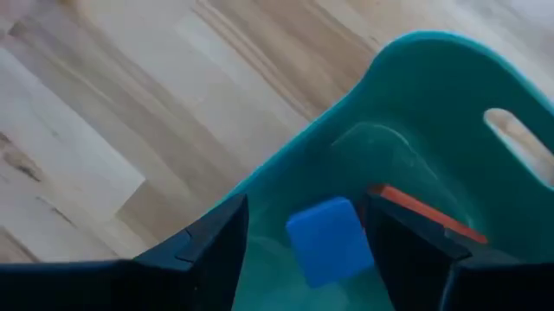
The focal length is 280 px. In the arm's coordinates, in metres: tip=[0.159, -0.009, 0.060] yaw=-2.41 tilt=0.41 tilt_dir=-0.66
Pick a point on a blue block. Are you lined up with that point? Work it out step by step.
Blue block: pixel (324, 228)
Spot straight below the gripper: (307, 189)
Gap right in the image ≈ 0.007 m
Gap up in the image ≈ -0.012 m
Image right, in the arm's axes = (cos(yaw), sin(yaw)) = (cos(-2.41), sin(-2.41)) = (-0.744, -0.668)
Image up, in the arm's axes = (-sin(yaw), cos(yaw)) = (0.668, -0.744)
Move = gap right × image right + gap up × image up = 0.007 × (-0.744, -0.668) + (-0.012) × (0.668, -0.744) = (-0.013, 0.004) m
Target = tip + move = (0.159, -0.009) + (-0.013, 0.004) = (0.146, -0.005) m
Distance to move = √((-0.013)² + 0.004²) = 0.014 m
Lined up (within 0.02 m)? 0.014 < 0.02, so yes
